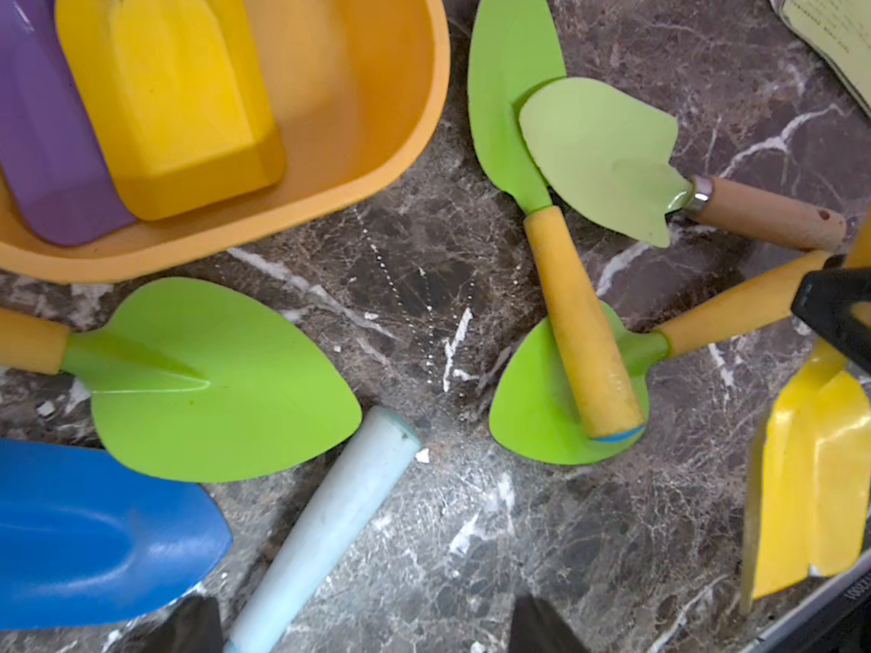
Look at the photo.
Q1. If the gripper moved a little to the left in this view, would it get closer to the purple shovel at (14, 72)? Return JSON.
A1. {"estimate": "yes"}

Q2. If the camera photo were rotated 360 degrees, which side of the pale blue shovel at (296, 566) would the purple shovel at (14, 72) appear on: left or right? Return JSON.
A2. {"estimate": "left"}

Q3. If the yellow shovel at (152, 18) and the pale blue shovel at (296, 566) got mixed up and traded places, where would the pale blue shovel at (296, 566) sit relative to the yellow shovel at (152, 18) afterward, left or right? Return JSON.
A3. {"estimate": "left"}

